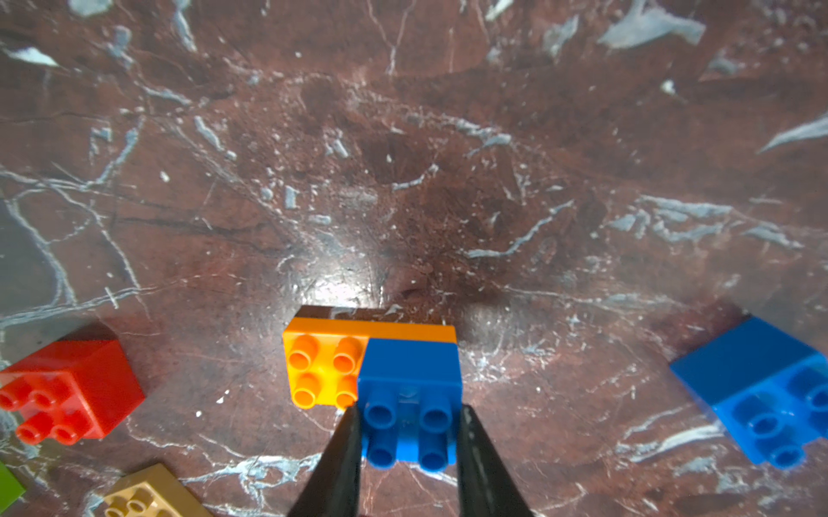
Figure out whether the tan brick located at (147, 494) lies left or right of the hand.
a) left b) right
a
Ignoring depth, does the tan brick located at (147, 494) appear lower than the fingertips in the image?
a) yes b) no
a
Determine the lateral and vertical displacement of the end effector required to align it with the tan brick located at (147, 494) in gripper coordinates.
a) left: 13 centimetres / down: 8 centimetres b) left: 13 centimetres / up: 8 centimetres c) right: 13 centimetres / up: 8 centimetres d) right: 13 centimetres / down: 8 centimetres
a
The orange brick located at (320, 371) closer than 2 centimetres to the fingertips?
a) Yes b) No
b
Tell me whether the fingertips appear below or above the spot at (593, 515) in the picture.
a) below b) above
b
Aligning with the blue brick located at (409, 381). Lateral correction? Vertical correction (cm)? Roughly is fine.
right: 0 centimetres / up: 2 centimetres
